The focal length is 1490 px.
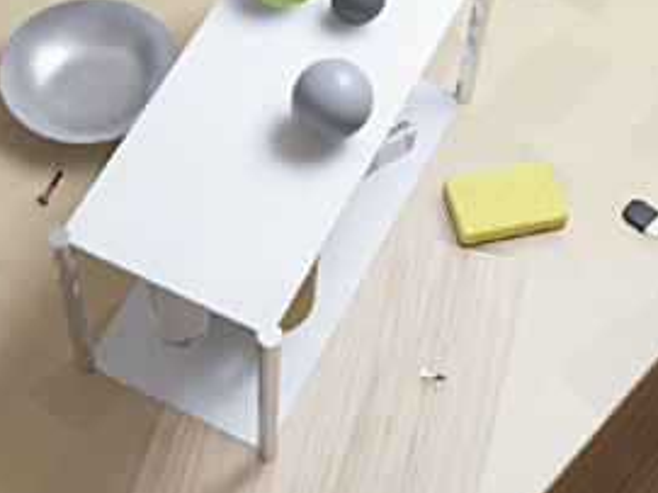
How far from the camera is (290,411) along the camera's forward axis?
1.337 metres

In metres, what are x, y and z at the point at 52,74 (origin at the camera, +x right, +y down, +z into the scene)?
(-0.285, -0.177, 1.508)

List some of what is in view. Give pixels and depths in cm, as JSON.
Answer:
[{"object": "bowl", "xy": [86, 69], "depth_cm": 151.4}, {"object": "sponge", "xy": [506, 202], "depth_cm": 142.7}]

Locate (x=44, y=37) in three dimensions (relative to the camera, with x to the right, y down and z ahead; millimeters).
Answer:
(-292, -215, 1507)

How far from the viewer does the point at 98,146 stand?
1472mm

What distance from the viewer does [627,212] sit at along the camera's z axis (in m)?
1.446

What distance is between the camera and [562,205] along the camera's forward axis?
142.9 cm

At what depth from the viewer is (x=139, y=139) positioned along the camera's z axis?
3.929 ft

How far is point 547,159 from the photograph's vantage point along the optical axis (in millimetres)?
1488

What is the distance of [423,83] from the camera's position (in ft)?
4.984

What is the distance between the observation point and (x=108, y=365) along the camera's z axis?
134.4 centimetres
